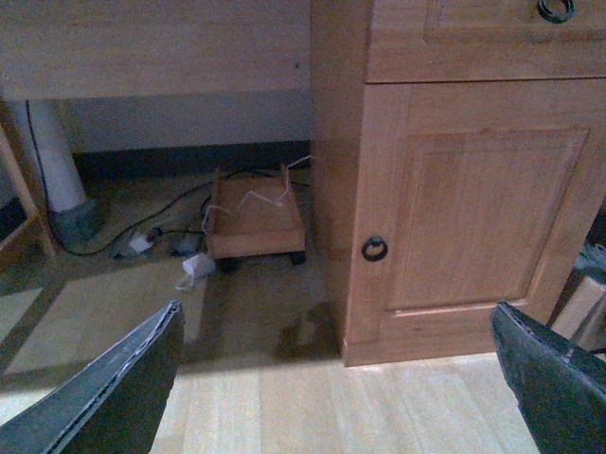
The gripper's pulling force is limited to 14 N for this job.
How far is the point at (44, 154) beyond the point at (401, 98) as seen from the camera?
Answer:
64.3 cm
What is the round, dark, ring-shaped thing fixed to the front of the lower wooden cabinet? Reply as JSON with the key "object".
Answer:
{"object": "ring handle"}
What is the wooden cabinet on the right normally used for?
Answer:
Storing things
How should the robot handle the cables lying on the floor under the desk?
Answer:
Move them gently and avoid pulling or snagging them, as they may be plugged in.
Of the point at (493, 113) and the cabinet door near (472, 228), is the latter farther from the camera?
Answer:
yes
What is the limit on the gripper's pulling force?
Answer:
14 N
